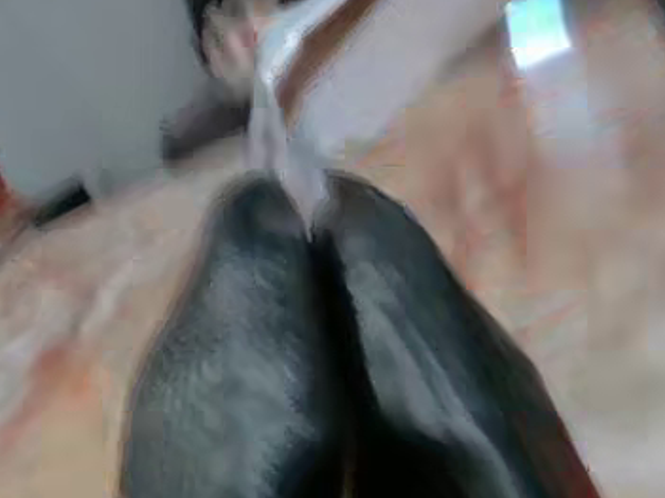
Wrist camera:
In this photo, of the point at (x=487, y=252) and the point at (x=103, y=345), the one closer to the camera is the point at (x=487, y=252).
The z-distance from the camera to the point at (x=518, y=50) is 765mm.
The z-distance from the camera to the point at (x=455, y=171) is 590mm.
